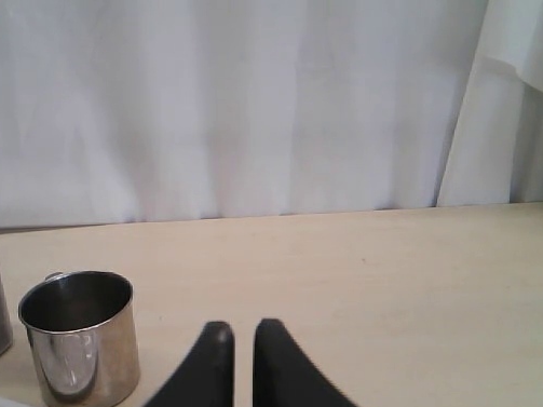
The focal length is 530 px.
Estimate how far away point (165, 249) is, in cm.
64.7
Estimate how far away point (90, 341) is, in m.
0.374
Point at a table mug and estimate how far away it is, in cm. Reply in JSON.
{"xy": [77, 315], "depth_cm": 44.3}
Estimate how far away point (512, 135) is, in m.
0.706
